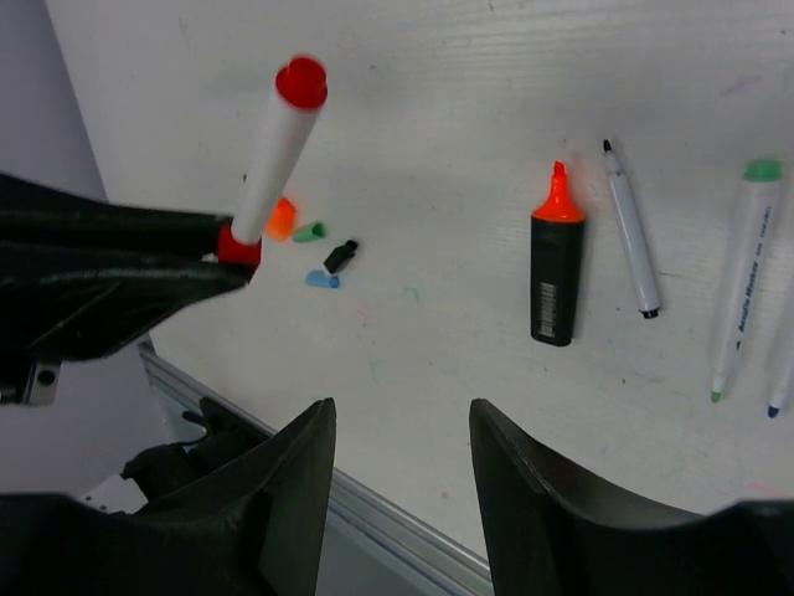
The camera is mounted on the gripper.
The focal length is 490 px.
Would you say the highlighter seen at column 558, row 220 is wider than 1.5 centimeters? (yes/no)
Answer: Yes.
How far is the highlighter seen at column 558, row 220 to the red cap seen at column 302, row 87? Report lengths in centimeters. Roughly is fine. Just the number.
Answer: 18
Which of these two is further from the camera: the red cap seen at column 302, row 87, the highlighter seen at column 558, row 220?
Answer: highlighter
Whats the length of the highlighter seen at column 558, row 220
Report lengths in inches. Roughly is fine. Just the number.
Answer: 4
